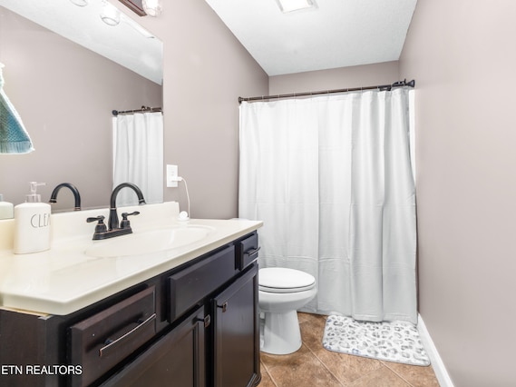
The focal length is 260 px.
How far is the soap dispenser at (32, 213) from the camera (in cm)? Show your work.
Edge pixels: (33, 181), (32, 253)
Physical span ~ 21.5 cm
Span in the image = sqrt((33 - 32)**2 + (253 - 181)**2) = 72 px
Distance = focal length * physical span / span in the image = 260 * 21.5 / 72 = 77.6 cm
